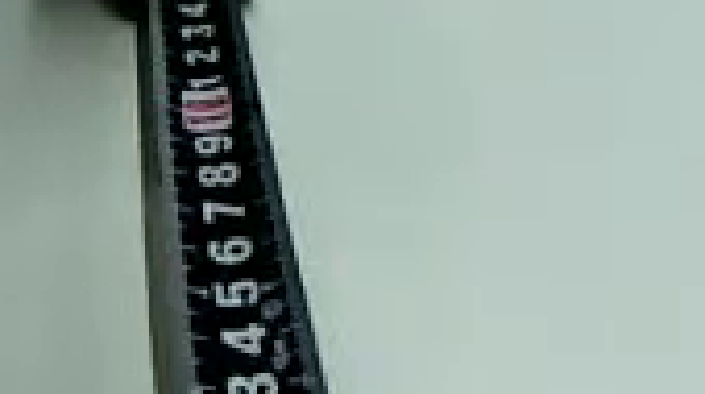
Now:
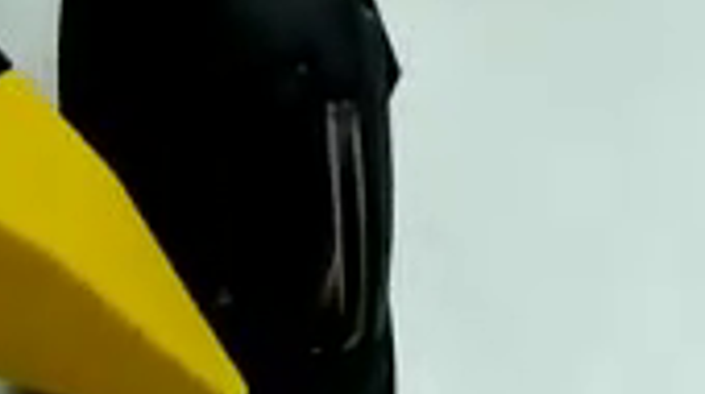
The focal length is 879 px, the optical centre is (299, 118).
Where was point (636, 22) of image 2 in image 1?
out of view
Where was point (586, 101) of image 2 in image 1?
out of view
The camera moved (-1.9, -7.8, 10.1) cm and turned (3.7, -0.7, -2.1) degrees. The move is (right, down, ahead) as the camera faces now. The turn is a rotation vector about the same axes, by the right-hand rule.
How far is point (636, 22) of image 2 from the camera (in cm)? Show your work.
In image 1: out of view, so can't triangulate
Depth by eye ~ 25.5 cm
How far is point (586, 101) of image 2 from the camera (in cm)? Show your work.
In image 1: out of view, so can't triangulate
Depth by eye ~ 22.4 cm
